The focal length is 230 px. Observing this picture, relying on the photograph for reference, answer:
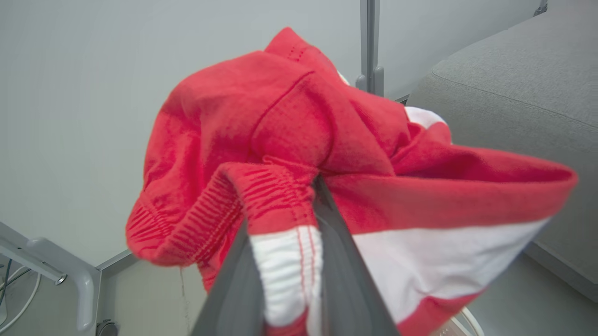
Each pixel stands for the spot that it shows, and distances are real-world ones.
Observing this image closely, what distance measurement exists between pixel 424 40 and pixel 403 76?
138 mm

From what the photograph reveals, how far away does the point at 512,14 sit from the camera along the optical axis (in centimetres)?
100.4

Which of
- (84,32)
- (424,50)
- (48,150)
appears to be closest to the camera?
(84,32)

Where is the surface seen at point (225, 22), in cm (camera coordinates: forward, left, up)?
(47.9, 15.7, 29.6)

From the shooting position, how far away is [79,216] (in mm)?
515

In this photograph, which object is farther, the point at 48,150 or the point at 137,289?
the point at 137,289

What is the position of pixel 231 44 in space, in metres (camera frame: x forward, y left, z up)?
(0.507, 0.150, 0.262)

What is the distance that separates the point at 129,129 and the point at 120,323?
1.610 ft

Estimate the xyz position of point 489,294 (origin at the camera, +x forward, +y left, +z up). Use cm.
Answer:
(44.7, -38.6, -27.1)

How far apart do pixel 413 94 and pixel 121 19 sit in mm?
608

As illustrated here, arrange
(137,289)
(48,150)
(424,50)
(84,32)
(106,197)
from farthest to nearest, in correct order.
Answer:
(424,50)
(137,289)
(106,197)
(48,150)
(84,32)

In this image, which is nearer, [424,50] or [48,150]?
[48,150]

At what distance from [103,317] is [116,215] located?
0.884ft

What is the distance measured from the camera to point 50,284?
0.679 meters

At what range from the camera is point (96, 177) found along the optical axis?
19.52 inches

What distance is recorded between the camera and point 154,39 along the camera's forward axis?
43.2cm

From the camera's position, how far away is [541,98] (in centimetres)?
33.4

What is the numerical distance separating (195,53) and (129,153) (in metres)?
0.269

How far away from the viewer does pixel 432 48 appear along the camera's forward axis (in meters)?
0.858

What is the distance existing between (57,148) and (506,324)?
3.055 feet

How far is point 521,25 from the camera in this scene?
531 mm

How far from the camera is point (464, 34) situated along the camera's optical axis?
90.6cm

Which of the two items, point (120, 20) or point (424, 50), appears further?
point (424, 50)
